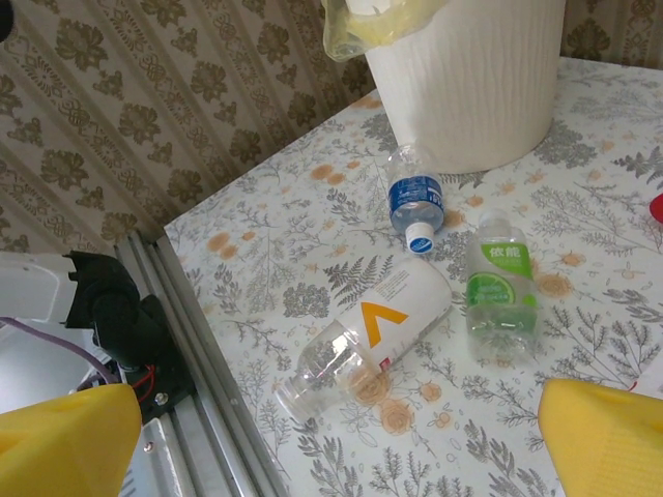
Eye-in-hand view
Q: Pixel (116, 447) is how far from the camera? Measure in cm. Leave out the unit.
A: 8.5
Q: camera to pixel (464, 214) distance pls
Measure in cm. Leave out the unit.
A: 50.0
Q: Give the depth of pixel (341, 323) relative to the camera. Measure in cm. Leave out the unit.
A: 36.8
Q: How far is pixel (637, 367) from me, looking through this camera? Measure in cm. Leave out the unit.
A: 32.2
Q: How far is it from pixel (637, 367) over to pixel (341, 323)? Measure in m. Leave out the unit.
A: 0.244
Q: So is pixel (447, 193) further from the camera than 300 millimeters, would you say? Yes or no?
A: Yes.
